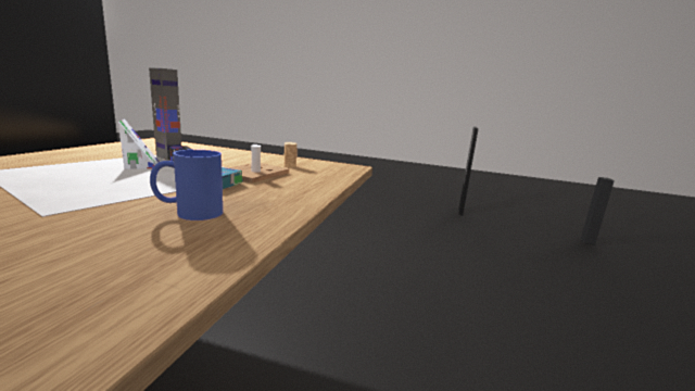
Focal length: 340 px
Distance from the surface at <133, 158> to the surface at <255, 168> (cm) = 29
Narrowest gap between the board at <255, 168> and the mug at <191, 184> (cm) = 18
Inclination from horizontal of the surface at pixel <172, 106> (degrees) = 90
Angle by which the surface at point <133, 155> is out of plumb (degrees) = 0
